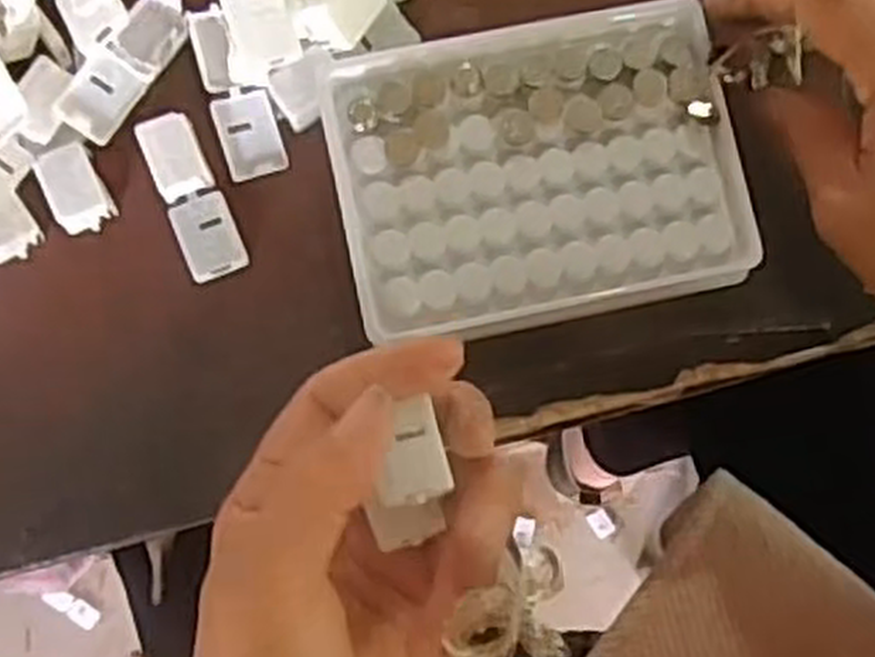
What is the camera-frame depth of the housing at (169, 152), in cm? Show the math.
Opposite edges: (158, 116), (190, 196)
Actual size across the line of sight ≈ 2.9 cm
Apparent size = √((190 − 158)² + (196 − 116)²) = 86 px
Focal length ≈ 1070 px
Distance = focal length × actual size / apparent size = 1070 × 2.9 / 86 = 36.1 cm
